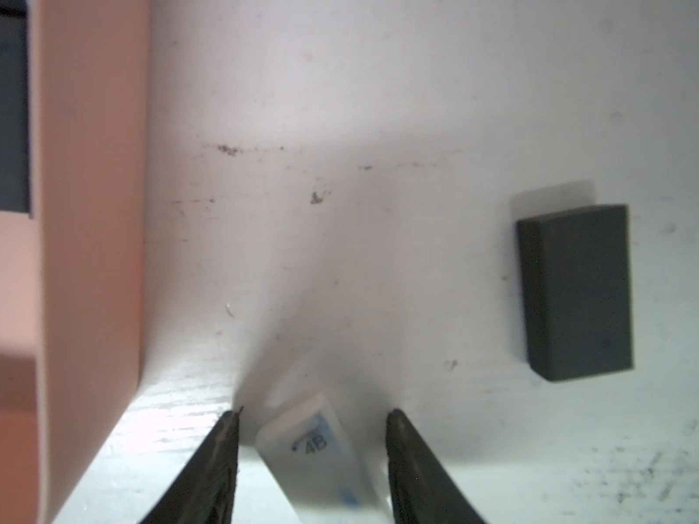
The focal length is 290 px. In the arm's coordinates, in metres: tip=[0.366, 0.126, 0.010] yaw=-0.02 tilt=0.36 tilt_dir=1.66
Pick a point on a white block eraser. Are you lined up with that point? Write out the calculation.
White block eraser: at (311, 454)
Where the gripper would land: (314, 427)
Offset right in the picture ≈ 0.000 m
Offset up in the picture ≈ -0.005 m
Picture right, in the arm's axes = (cos(yaw), sin(yaw)) = (cos(-0.02), sin(-0.02)) = (1.000, -0.020)
Picture up, in the arm's axes = (-sin(yaw), cos(yaw)) = (0.020, 1.000)
Move = offset right × picture right + offset up × picture up = 0.000 × (1.000, -0.020) + (-0.005) × (0.020, 1.000) = (0.000, -0.005) m
Goal = tip + move = (0.366, 0.126) + (0.000, -0.005) = (0.366, 0.121) m
Distance to move = √(0.000² + (-0.005)²) = 0.005 m
Lined up (within 0.02 m)? 0.005 < 0.02, so yes
